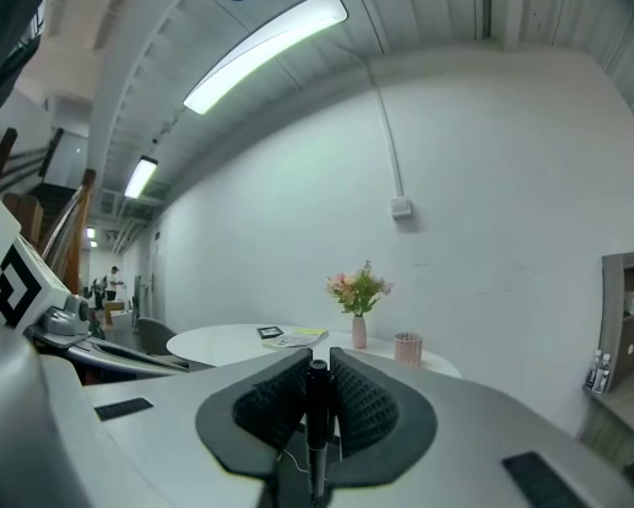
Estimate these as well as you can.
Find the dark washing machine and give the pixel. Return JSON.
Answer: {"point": null}
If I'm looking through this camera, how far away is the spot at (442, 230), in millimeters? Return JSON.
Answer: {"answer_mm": 729}
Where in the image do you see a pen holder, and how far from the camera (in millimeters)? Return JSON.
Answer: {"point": [408, 347], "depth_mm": 471}
